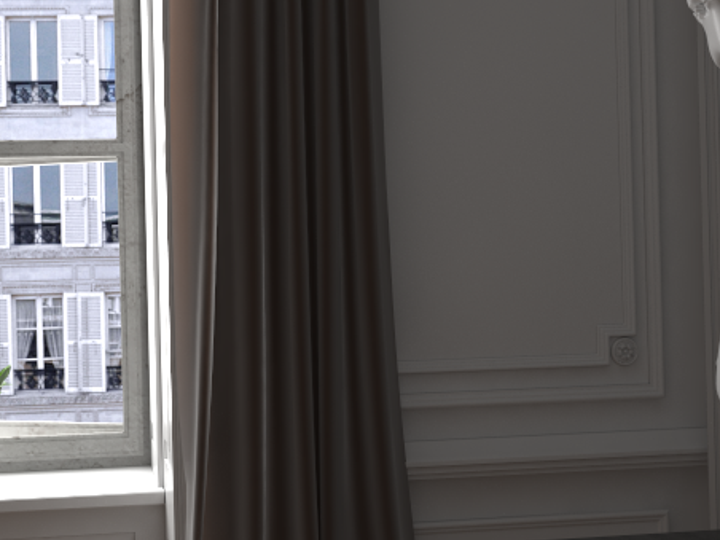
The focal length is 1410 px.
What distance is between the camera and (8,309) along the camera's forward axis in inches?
245

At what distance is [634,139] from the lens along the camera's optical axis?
3029 mm

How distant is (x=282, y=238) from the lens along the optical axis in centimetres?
278

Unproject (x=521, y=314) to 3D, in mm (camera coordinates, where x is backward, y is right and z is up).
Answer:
(-2985, 340, -94)

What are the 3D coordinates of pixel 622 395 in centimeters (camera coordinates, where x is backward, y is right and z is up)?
(-301, 55, -27)

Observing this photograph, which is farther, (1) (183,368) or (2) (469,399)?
(2) (469,399)

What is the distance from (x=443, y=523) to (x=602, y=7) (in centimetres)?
114

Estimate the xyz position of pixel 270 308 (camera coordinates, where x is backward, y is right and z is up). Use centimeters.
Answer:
(-278, -18, -8)

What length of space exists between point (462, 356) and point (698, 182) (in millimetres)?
641

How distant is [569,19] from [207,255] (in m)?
0.94

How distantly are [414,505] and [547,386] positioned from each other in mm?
376

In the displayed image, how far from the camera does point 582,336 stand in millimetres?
3011

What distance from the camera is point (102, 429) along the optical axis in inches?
144

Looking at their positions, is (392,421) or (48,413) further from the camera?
(48,413)

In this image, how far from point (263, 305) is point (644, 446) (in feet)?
2.89

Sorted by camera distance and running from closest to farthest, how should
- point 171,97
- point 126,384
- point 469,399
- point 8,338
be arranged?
1. point 171,97
2. point 469,399
3. point 126,384
4. point 8,338

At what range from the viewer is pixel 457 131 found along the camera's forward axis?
2.95m

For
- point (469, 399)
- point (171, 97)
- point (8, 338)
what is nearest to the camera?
point (171, 97)

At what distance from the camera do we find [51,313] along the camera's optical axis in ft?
20.5

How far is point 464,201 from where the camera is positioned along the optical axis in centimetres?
296

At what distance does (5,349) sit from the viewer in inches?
245

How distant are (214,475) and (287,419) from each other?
0.18 m

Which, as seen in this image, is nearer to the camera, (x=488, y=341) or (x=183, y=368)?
(x=183, y=368)
